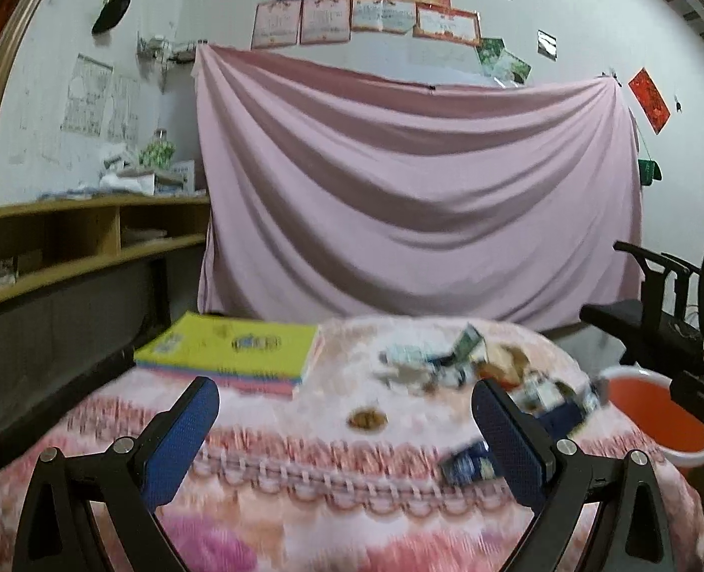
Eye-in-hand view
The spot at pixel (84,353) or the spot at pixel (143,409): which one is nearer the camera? The spot at pixel (143,409).
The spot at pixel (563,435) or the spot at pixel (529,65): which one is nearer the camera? The spot at pixel (563,435).
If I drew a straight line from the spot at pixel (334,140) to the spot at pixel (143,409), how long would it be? 99 centimetres.
